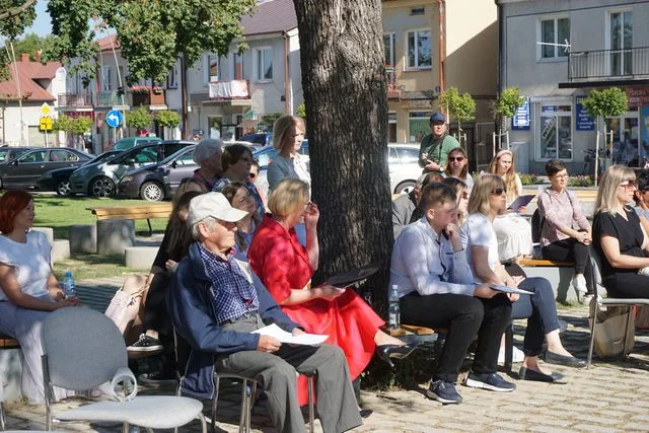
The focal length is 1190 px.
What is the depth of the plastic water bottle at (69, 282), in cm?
889.8
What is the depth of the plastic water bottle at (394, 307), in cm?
795.7
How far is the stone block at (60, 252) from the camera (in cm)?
1659.4
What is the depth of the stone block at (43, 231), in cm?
1643.8
